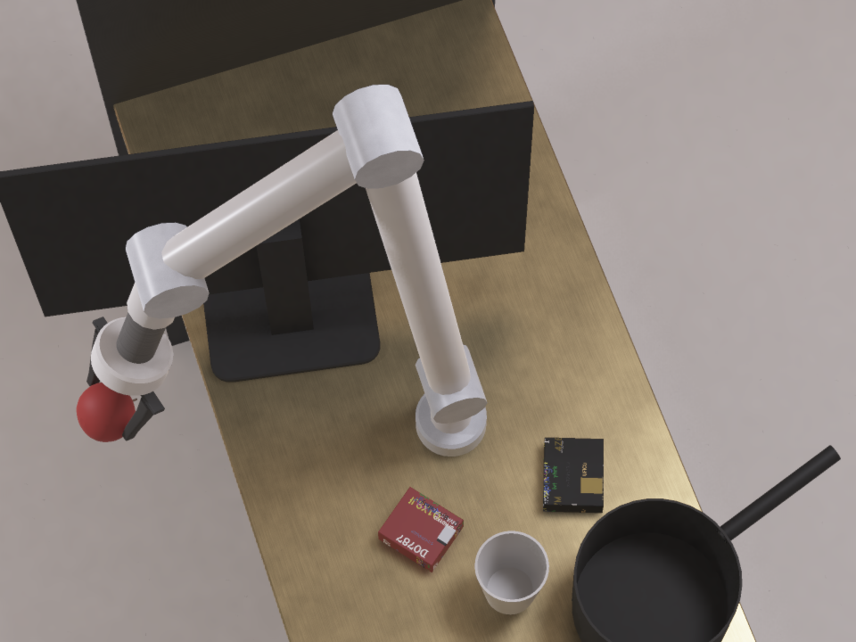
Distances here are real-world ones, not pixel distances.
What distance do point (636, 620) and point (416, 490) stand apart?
1.031 feet

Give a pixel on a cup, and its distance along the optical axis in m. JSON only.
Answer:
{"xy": [511, 571], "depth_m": 2.901}

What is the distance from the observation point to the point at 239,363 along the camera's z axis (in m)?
3.010

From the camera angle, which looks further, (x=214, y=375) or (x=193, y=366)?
(x=193, y=366)

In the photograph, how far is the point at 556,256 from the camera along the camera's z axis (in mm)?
3080

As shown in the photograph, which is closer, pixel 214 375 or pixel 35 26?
pixel 214 375

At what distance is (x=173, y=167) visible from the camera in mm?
2631

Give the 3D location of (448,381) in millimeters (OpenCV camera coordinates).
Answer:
(25, 71, 2778)

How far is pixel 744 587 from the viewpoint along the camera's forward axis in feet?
12.297

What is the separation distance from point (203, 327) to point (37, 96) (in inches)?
47.99

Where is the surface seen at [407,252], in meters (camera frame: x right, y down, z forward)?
(-0.022, -0.071, 2.426)

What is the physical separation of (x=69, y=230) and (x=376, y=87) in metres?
0.644

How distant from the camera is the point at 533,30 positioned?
416.9 cm

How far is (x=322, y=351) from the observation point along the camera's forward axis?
3.016 metres

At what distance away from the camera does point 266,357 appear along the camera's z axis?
118.65 inches

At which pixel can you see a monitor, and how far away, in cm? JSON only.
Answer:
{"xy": [321, 248], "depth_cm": 287.5}

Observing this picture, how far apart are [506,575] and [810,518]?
103.7 cm

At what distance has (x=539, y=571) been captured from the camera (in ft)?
9.338
